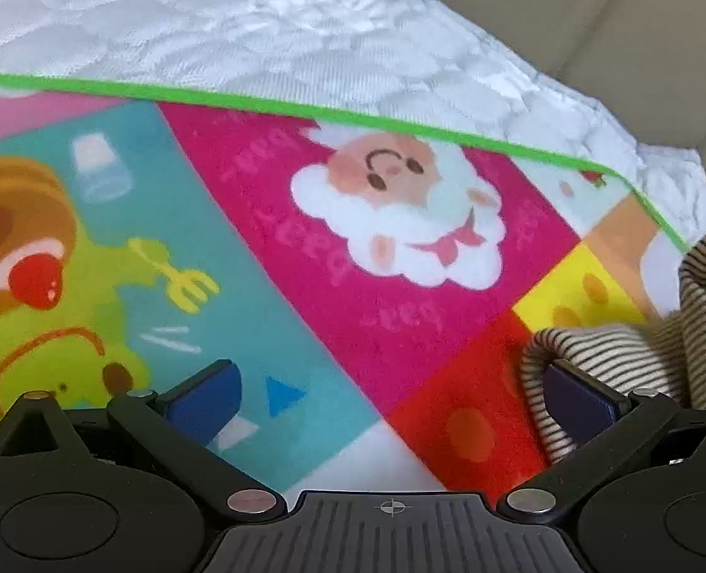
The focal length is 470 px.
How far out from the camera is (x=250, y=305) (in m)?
0.180

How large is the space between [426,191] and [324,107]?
0.076 metres

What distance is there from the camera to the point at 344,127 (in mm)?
254

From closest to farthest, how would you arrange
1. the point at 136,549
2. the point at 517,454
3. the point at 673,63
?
the point at 136,549 < the point at 517,454 < the point at 673,63

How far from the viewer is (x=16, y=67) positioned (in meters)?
0.204

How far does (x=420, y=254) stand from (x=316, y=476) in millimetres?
115

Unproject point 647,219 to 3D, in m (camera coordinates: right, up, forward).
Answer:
(0.230, 0.049, 0.321)

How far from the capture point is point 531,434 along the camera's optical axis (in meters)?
0.189

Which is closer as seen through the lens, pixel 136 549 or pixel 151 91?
pixel 136 549

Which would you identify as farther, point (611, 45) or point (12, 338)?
point (611, 45)

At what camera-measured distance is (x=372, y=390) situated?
17.7 centimetres

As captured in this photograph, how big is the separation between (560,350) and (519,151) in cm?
16.7

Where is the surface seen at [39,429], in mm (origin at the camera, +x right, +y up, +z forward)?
(-65, -31, 81)

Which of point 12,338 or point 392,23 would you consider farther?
point 392,23

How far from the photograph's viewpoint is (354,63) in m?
0.316

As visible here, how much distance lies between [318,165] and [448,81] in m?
0.180

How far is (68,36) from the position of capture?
0.233 m

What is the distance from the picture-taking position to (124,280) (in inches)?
6.53

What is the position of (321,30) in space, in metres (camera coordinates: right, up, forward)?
(-0.028, 0.196, 0.331)

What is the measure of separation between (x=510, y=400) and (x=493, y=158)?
161 mm

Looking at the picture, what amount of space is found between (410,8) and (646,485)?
0.455 meters

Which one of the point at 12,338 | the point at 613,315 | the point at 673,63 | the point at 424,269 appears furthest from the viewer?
the point at 673,63

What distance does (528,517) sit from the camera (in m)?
0.060
